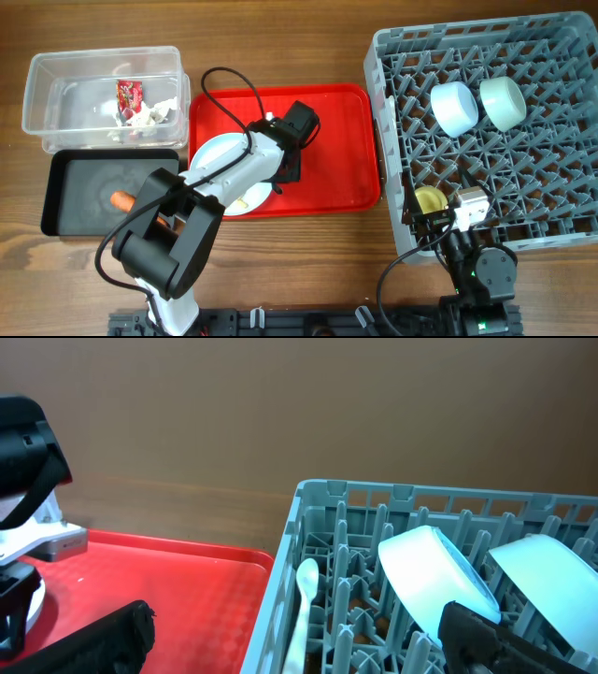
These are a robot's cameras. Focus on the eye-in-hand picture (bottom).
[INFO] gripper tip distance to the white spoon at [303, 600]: 21.2 cm
